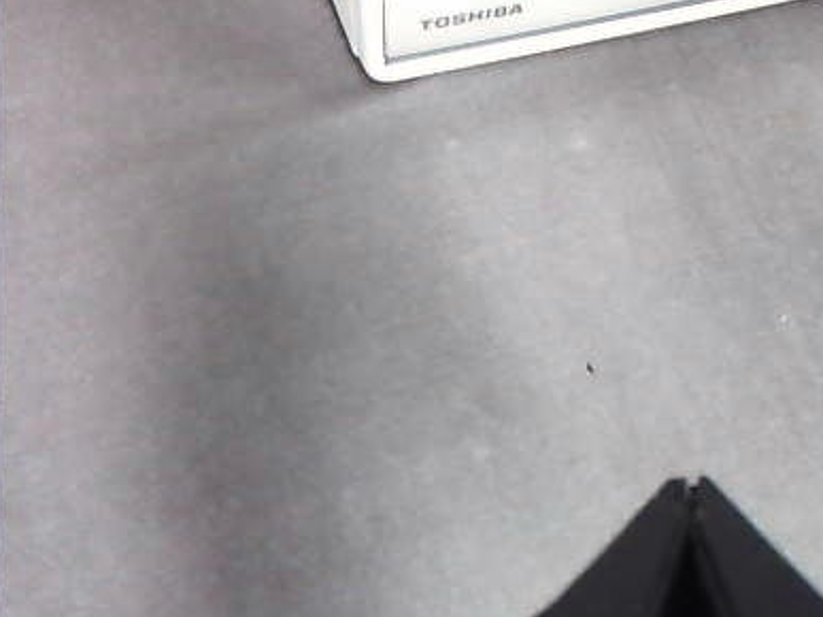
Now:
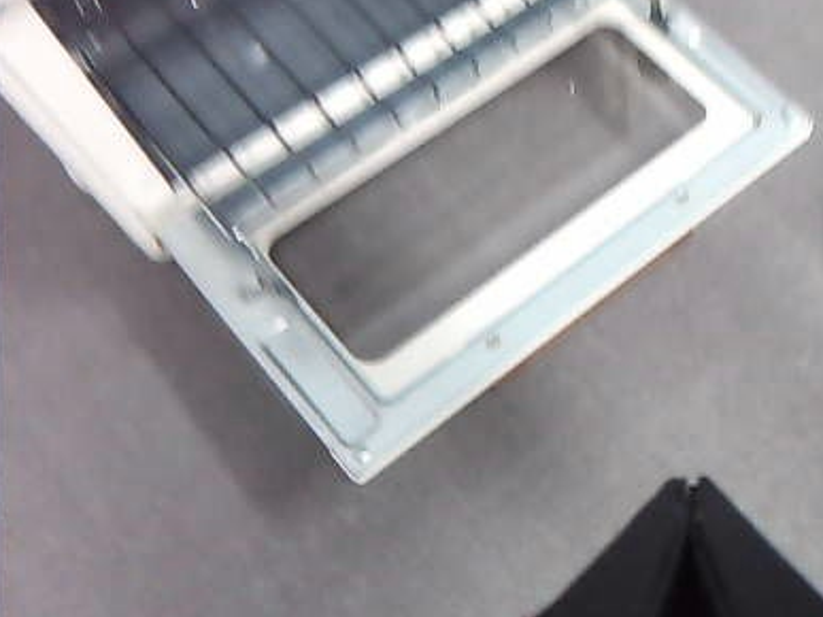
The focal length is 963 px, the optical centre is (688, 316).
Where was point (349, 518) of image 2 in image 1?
[481, 457]
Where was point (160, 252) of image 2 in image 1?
[378, 69]
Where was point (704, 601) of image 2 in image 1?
on the gripper
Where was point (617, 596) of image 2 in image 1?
on the gripper
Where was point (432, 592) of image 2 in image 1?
[549, 583]
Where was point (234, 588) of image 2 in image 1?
[324, 491]
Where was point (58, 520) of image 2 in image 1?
[142, 331]
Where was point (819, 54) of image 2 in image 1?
out of view
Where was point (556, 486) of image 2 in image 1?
hidden
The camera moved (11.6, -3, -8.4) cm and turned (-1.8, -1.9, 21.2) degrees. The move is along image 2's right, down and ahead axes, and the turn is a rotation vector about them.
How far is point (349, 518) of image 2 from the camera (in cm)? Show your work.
Match in image 1: (481, 457)
Lens distortion: small
Corrected for the turn = (481, 457) rotated by (1.8, 1.9, -21.2) degrees = (573, 485)
Parallax in x = 573 - 349 = 224 px
Pixels from centre = 573 - 688 = -115 px
Depth = (focal length * move right - pixels from centre * move ahead) / parallax = (963 * 11.6 - (-115) * (-8.4)) / 224 = (11170.8 - 966) / 224 = 10204.8 / 224 = 45.6 cm
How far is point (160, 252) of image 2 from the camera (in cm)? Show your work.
Match in image 1: (378, 69)
Lens distortion: small
Corrected for the turn = (378, 69) rotated by (1.8, 1.9, -21.2) degrees = (337, 163)
Parallax in x = 337 - 160 = 177 px
Pixels from centre = 337 - 688 = -351 px
Depth = (focal length * move right - pixels from centre * move ahead) / parallax = (963 * 11.6 - (-351) * (-8.4)) / 177 = (11170.8 - 2948.4) / 177 = 8222.4 / 177 = 46.5 cm
